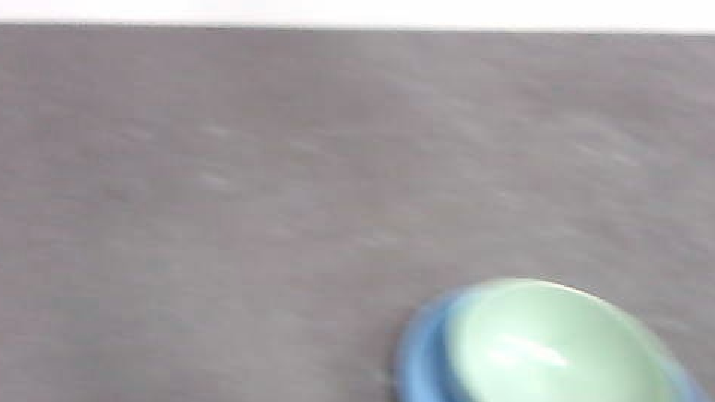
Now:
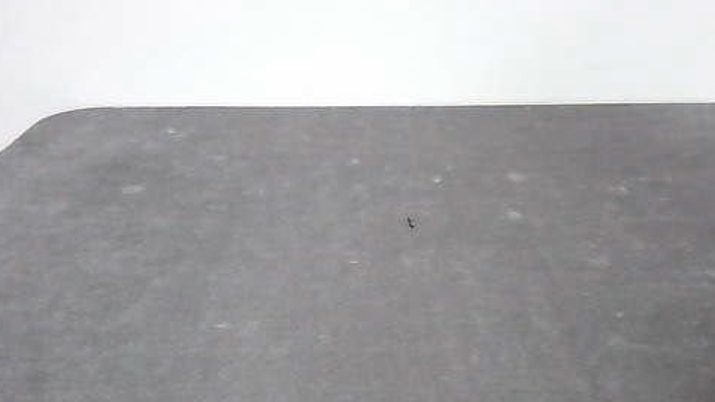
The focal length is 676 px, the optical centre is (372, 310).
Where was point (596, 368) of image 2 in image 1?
[273, 346]
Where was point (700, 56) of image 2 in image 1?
out of view
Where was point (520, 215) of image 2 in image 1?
[220, 182]
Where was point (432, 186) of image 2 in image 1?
[137, 144]
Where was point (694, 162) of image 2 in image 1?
[370, 110]
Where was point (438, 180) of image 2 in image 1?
[143, 136]
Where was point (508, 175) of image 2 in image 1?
[210, 129]
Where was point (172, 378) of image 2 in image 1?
out of view
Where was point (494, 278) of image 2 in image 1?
[196, 259]
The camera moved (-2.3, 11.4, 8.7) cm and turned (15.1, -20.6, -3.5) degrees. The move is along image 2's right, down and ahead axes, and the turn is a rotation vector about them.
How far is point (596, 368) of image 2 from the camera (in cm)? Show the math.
Match in image 1: (273, 346)
Lens distortion: small
Without the rotation = (273, 346) rotated by (-15.1, 20.6, 3.5) degrees = (514, 536)
Parallax in y = 536 - 368 = 168 px
Pixels from centre = 536 - 310 = 226 px
Depth = (focal length * move down - pixels from centre * move ahead) / parallax = (676 * 11.4 - 226 * 8.7) / 168 = (7706.4 - 1966.2) / 168 = 5740.2 / 168 = 34.2 cm
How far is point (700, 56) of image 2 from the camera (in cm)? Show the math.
Match in image 1: out of view, so can't triangulate
Depth by eye ~ 70.2 cm
